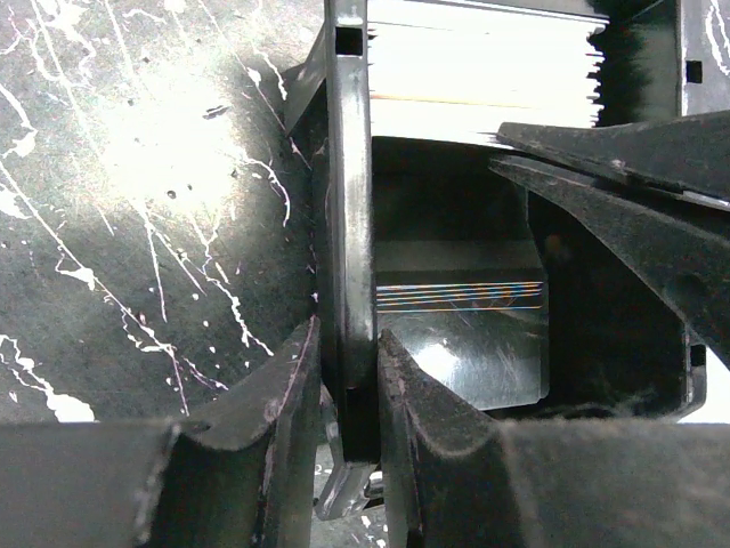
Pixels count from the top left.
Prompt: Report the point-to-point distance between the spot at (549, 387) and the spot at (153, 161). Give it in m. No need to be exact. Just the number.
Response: 0.18

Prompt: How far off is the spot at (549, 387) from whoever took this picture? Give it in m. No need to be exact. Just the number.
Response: 0.21

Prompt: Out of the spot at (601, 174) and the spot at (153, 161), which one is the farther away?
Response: spot at (153, 161)

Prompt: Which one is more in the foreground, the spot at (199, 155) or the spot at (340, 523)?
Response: spot at (199, 155)

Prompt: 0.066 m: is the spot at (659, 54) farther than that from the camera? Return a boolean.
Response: True

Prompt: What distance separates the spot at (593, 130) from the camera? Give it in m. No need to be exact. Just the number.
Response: 0.12

